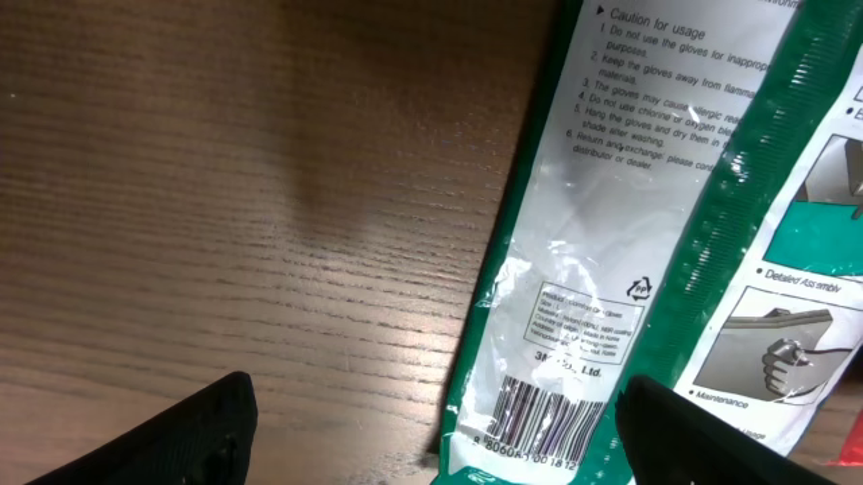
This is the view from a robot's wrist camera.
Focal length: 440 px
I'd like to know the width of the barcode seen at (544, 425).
about 3.6 centimeters
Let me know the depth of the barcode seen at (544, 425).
about 15.8 centimeters
